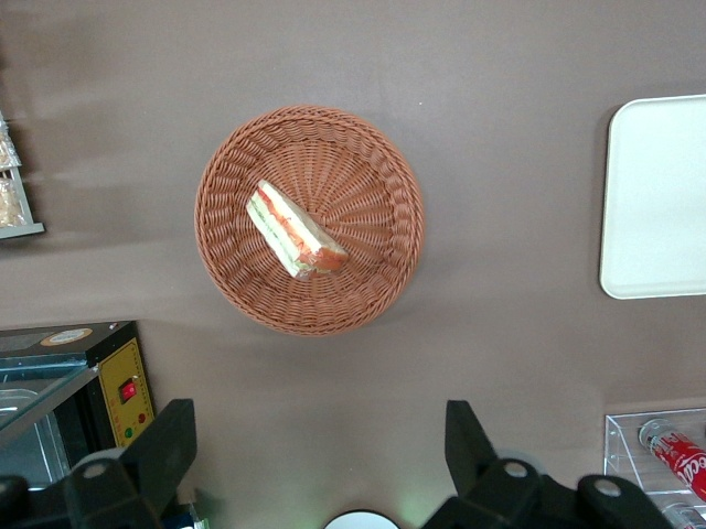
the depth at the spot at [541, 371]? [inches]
25.1 inches

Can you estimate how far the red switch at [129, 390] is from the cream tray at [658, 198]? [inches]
30.4 inches

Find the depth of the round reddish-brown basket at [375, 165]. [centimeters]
55.6 centimeters

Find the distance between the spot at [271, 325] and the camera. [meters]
0.575 meters

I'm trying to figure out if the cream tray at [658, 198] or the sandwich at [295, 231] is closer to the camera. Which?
The sandwich

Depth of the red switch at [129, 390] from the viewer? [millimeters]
598 millimeters

